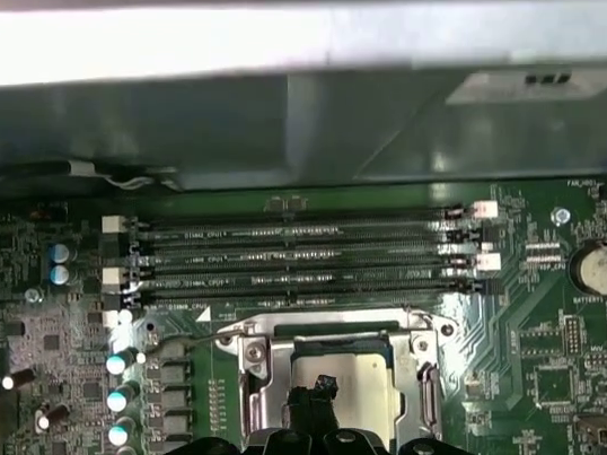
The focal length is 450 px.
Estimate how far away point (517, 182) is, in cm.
19.5
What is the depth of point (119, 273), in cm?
17.6
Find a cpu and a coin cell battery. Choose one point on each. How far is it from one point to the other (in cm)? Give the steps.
Cpu: at (368, 385), depth ≈ 18.4 cm
Coin cell battery: at (598, 267), depth ≈ 18.8 cm
Difference across the image ≈ 11.0 cm
Depth difference = 18.8 - 18.4 = 0.4 cm
Total distance = √(difference across the image² + depth difference²) = √(11.0² + 0.4²) = 11.0 cm
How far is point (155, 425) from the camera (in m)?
0.190
